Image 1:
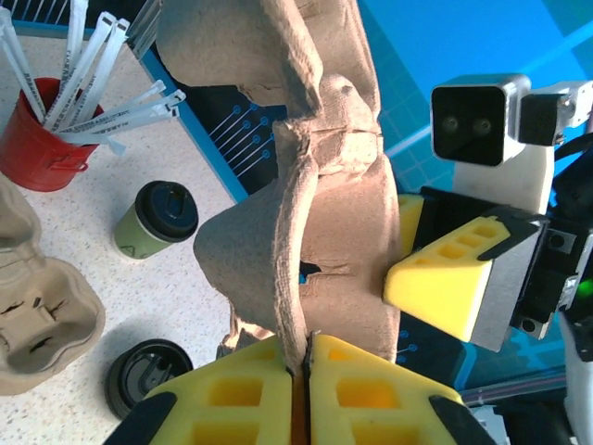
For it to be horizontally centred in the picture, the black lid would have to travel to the right.
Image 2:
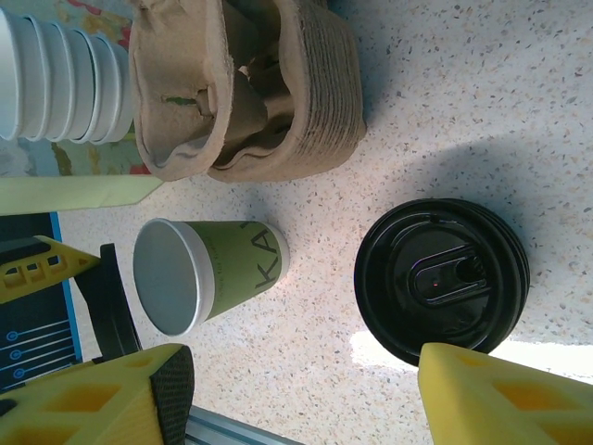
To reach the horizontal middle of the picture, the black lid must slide left.
